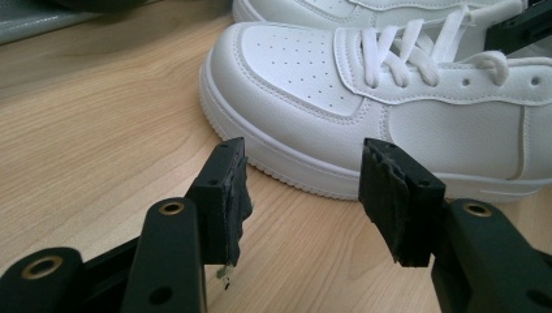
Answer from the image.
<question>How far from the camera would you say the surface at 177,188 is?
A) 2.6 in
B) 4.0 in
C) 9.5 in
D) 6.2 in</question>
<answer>D</answer>
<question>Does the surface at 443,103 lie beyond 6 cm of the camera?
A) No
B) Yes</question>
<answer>B</answer>
